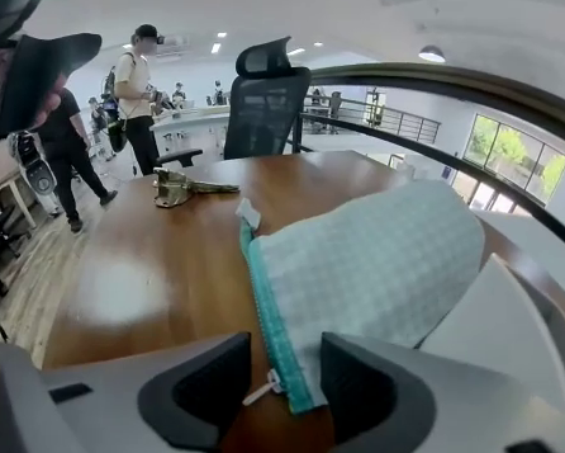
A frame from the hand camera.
**From the viewpoint of this shot, is the surface at [167, 190] under 60 cm away? Return JSON.**
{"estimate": true}

**Checking: how far is the surface at [180, 204] from my camera right now in cm? Return JSON.**
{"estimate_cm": 26.8}

**Which is closest to the camera between the surface at [232, 173] and the surface at [251, 307]? Return JSON.**
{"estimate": "surface at [251, 307]"}

**distance camera the surface at [134, 249]
(Unit: cm) Return JSON.**
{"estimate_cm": 18.5}

**Give me the depth of the surface at [264, 170]. (Unit: cm) Return JSON.**
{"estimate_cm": 38.5}

